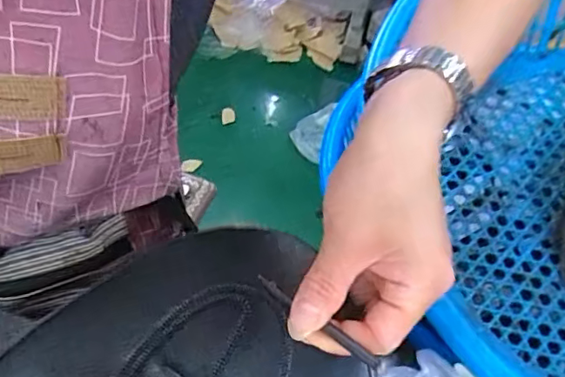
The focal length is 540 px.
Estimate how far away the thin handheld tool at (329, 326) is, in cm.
25.9
